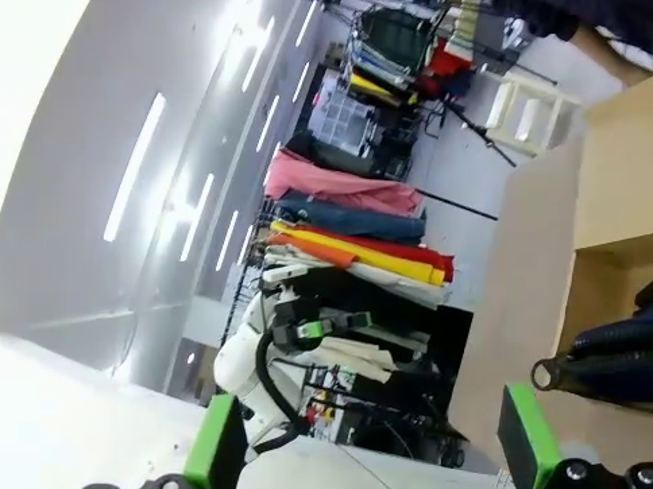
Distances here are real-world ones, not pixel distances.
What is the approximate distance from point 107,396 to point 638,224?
1.813 metres

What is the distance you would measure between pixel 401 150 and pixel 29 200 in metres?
5.556

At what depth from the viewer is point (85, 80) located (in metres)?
2.235

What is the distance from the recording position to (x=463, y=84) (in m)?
4.677

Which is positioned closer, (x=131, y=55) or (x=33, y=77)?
(x=33, y=77)

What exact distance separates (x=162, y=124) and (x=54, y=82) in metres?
1.610

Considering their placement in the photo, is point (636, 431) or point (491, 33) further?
point (491, 33)

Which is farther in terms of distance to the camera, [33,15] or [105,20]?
[105,20]

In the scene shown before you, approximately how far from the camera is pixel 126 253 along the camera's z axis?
364.1cm

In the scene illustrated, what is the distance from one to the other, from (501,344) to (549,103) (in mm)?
2257

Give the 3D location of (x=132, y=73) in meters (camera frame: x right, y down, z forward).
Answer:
(-1.214, -1.062, 2.763)

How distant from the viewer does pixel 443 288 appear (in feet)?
6.679

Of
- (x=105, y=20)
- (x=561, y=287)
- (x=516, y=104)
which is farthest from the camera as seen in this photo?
(x=516, y=104)

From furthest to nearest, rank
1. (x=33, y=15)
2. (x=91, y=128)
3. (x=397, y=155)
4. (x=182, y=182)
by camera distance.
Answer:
(x=397, y=155) > (x=182, y=182) > (x=91, y=128) > (x=33, y=15)

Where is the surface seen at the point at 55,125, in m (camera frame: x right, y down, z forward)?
(-1.328, -0.582, 2.099)

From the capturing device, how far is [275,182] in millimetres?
2181

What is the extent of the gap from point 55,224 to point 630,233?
2646mm

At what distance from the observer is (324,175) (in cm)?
217.0

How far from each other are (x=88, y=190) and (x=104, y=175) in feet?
0.697

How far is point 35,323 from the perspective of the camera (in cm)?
239.3

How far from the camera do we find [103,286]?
10.850 feet

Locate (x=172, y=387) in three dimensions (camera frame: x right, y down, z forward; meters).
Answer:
(-1.995, 1.805, 5.869)

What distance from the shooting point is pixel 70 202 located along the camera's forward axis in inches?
99.13
